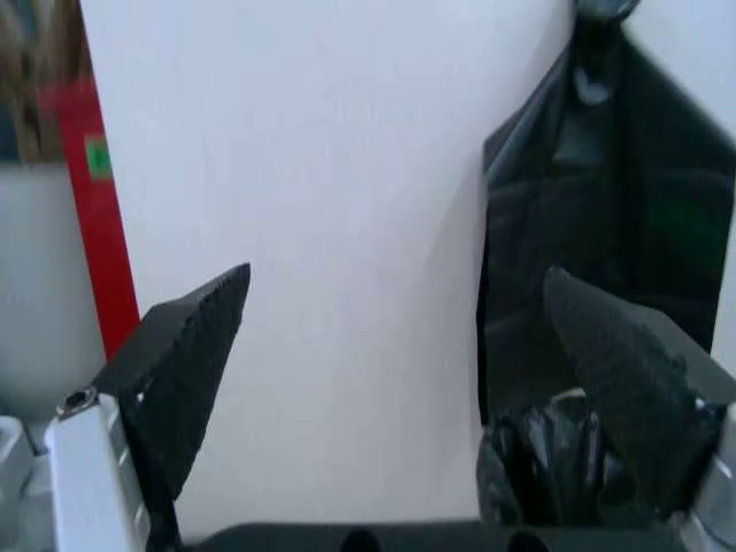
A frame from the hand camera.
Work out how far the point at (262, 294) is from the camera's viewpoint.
~20.3 inches.
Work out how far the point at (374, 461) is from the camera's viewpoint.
~22.7 inches.
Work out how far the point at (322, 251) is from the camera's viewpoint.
~19.7 inches.
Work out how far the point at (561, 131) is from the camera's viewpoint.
~16.4 inches.
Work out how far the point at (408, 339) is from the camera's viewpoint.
~20.8 inches.
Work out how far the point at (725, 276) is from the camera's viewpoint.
~19.5 inches.
